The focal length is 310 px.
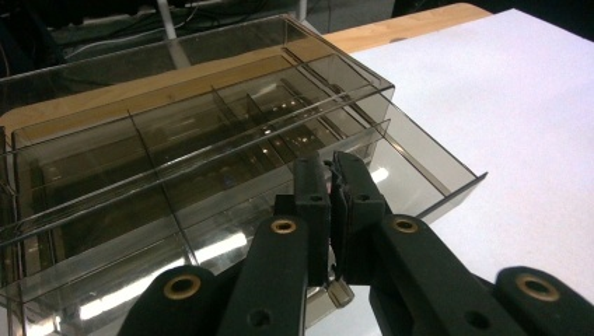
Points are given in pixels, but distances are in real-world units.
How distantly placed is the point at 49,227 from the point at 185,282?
0.335 ft

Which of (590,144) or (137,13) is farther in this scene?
(137,13)

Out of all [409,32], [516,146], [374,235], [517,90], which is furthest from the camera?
[409,32]

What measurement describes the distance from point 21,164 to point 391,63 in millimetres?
398

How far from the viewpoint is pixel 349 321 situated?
0.658ft

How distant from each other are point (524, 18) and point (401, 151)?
0.514 metres

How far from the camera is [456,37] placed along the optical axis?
18.43 inches

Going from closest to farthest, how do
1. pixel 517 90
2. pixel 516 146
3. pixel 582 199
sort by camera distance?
1. pixel 582 199
2. pixel 516 146
3. pixel 517 90

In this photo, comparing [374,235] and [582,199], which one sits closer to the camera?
[374,235]

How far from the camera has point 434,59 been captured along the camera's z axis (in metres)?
0.422

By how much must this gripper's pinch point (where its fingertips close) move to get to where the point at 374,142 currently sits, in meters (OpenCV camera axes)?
(0.045, -0.026, 0.102)

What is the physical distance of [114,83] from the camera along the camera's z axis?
0.224m

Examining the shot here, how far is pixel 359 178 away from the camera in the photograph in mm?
89

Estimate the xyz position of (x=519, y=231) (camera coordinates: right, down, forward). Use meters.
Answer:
(0.183, 0.053, 0.249)

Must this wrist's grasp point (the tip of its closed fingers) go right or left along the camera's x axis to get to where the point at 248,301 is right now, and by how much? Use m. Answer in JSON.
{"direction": "left", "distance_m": 0.018}

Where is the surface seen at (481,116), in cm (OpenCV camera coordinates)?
(21.0, -5.9, 34.5)

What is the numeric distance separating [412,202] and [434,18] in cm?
43.9

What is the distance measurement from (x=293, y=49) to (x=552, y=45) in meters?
0.445

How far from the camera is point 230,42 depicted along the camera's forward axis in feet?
0.834

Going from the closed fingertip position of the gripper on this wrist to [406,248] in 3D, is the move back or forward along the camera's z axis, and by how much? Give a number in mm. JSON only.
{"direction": "back", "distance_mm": 49}

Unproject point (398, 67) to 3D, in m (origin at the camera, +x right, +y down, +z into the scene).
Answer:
(0.135, -0.134, 0.404)

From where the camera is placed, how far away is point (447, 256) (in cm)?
6.2

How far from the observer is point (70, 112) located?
0.718 feet

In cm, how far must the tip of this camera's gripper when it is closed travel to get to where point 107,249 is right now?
10.5

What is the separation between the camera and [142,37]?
1.493 meters

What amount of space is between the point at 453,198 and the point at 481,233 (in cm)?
12.9
